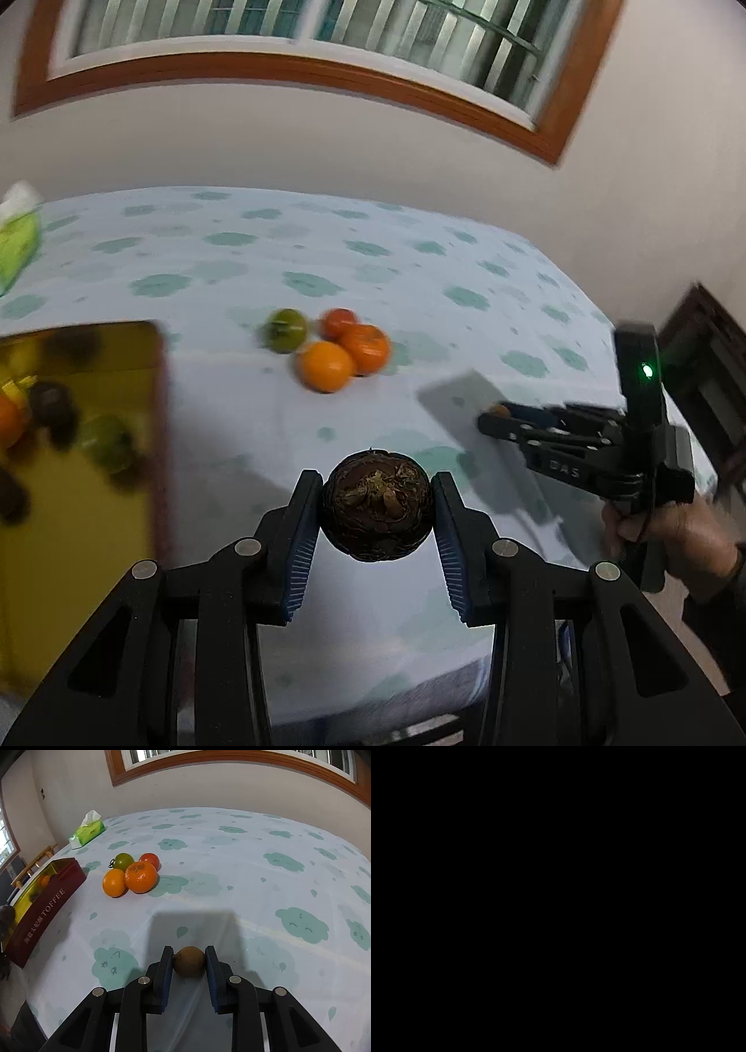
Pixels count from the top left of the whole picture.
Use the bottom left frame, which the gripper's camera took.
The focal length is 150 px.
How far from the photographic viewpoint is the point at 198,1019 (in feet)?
0.288

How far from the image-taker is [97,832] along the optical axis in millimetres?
489

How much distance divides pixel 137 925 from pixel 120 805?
1.119m

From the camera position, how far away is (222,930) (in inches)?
5.50

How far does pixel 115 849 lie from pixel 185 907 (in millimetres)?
270

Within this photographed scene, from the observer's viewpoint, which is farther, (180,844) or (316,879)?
(180,844)

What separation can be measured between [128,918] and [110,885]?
53 millimetres

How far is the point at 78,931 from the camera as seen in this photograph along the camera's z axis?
6.51 inches

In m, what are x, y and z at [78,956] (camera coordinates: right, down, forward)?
(-0.127, 0.062, 0.139)

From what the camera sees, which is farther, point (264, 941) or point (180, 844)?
point (180, 844)

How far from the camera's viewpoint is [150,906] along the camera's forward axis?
177 mm

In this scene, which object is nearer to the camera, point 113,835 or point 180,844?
point 180,844

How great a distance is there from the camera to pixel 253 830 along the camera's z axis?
0.302 metres

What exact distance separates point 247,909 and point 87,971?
183 millimetres

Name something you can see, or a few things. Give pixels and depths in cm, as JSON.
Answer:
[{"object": "brown fruit", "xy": [189, 961], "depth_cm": 10.4}]

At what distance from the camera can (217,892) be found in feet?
0.580

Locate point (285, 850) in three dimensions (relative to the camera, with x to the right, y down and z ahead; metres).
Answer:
(0.185, -0.098, 0.232)

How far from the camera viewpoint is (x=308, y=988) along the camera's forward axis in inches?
3.26
